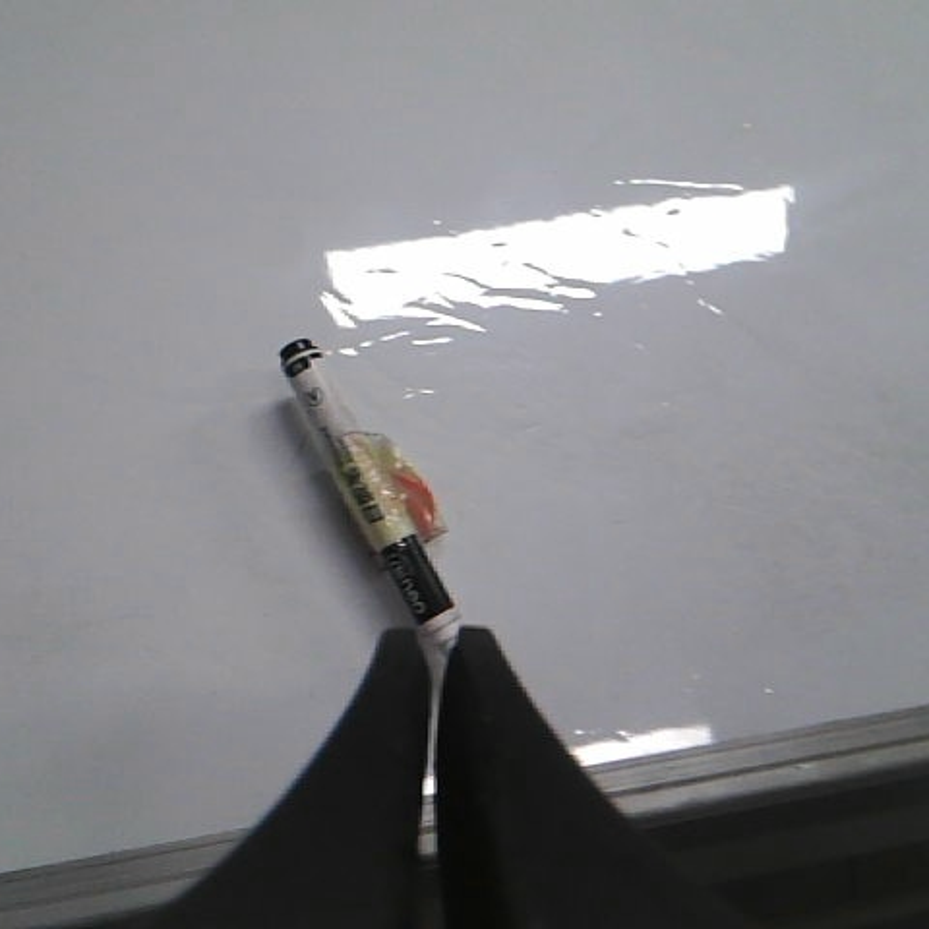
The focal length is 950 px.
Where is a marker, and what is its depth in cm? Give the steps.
Location: (370, 494)
Opposite edges: (348, 506), (393, 483)
Span in the image = √((393 − 348)² + (506 − 483)²) = 51 px
Real span ≈ 1.7 cm
Distance from the camera = focal length × real span ÷ span in the image = 950 × 1.7 ÷ 51 = 31.7 cm
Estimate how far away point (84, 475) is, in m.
0.336
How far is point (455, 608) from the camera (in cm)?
31.5
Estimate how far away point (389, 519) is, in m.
0.316
